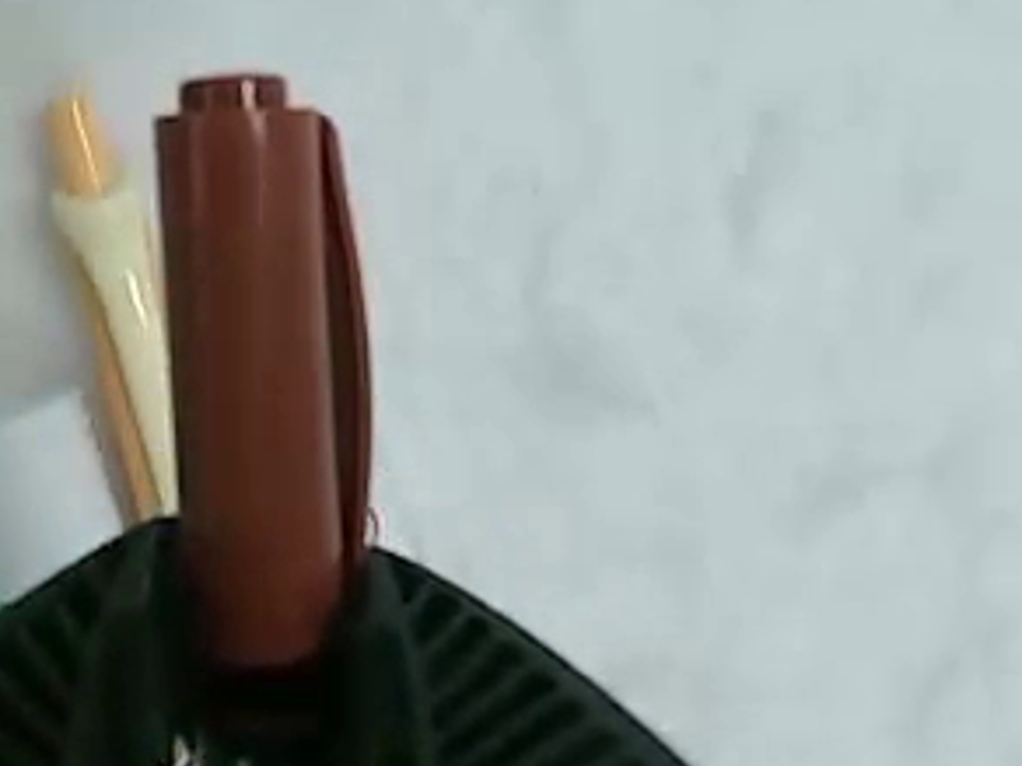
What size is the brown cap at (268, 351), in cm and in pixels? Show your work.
True span ≈ 4.7 cm
Edge pixels: (250, 80), (289, 662)
Span in the image = √((289 − 250)² + (662 − 80)²) = 583 px
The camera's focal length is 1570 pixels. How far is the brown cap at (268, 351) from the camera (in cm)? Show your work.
Distance = focal length × true span / span in the image = 1570 × 4.7 / 583 = 12.7 cm
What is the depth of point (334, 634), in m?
0.13
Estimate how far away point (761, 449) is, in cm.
20.1
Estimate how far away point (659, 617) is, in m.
0.21
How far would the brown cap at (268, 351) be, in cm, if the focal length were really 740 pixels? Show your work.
Distance = focal length × true span / span in the image = 740 × 4.7 / 583 = 6.0 cm
